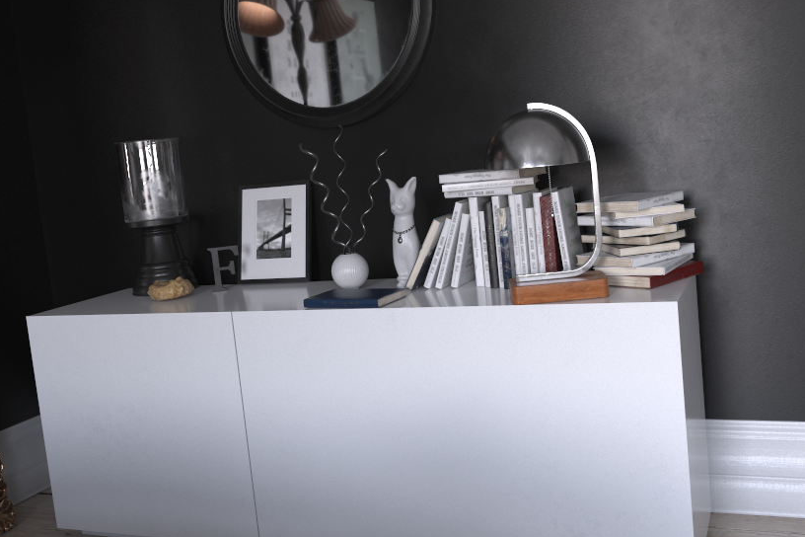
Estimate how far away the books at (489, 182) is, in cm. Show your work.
Edge pixels: (441, 188), (535, 180)
Actual size ≈ 32.3 cm
Size in the image = sqrt((535 - 441)^2 + (188 - 180)^2) = 94 px
Focal length ≈ 870 px
Depth = focal length * actual size / size in the image = 870 * 32.3 / 94 = 298.9 cm
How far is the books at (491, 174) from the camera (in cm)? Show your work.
Edge pixels: (438, 179), (545, 171)
Actual size ≈ 37.1 cm
Size in the image = sqrt((545 - 438)^2 + (179 - 171)^2) = 107 px
Depth = focal length * actual size / size in the image = 870 * 37.1 / 107 = 301.7 cm
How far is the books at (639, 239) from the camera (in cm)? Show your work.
Edge pixels: (582, 242), (683, 236)
Actual size ≈ 33.3 cm
Size in the image = sqrt((683 - 582)^2 + (242 - 236)^2) = 101 px
Depth = focal length * actual size / size in the image = 870 * 33.3 / 101 = 286.8 cm
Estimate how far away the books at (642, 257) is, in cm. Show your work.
Edge pixels: (578, 263), (694, 251)
Actual size ≈ 38.0 cm
Size in the image = sqrt((694 - 578)^2 + (263 - 251)^2) = 117 px
Depth = focal length * actual size / size in the image = 870 * 38.0 / 117 = 282.6 cm
